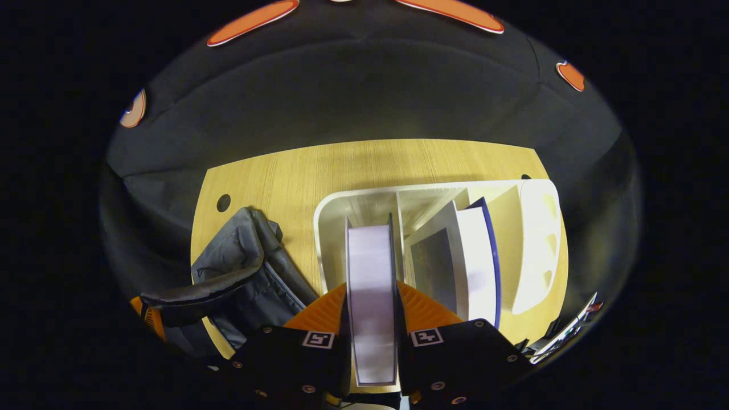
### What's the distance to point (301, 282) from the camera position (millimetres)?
Depth: 303 millimetres.

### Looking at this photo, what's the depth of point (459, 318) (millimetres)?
Its depth is about 77 millimetres.

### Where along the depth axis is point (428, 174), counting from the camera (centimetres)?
It's roughly 39.5 centimetres from the lens.

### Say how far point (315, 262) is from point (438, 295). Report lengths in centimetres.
About 24.9 centimetres.

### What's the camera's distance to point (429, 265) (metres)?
Its depth is about 0.197 metres.

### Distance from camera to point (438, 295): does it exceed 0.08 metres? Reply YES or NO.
YES

